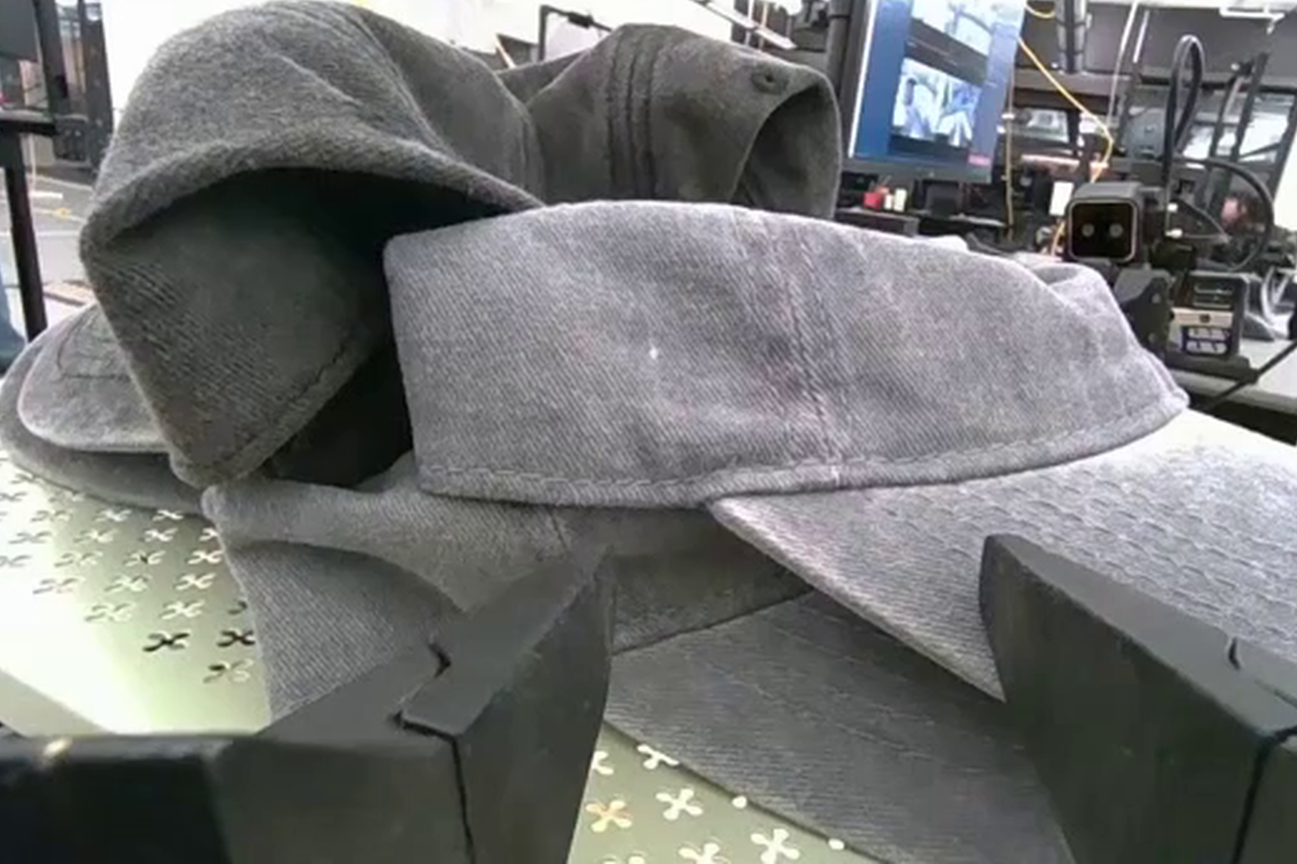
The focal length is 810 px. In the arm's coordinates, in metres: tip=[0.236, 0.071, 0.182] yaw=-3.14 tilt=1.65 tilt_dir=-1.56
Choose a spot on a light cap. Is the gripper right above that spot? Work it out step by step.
Light cap: at (787, 339)
Spot straight below the gripper: (761, 772)
Offset right in the picture ≈ -0.003 m
Offset up in the picture ≈ 0.026 m
Picture right, in the arm's axes = (cos(yaw), sin(yaw)) = (cos(-3.14), sin(-3.14)) = (-1.000, -0.002)
Picture up, in the arm's axes = (-sin(yaw), cos(yaw)) = (0.002, -1.000)
Move = offset right × picture right + offset up × picture up = -0.003 × (-1.000, -0.002) + 0.026 × (0.002, -1.000) = (0.003, -0.026) m
New position = tip + move = (0.236, 0.071) + (0.003, -0.026) = (0.239, 0.045) m
Distance to move = √(0.003² + (-0.026)²) = 0.026 m
Lined up (within 0.02 m)? 0.026 ≥ 0.02, so no
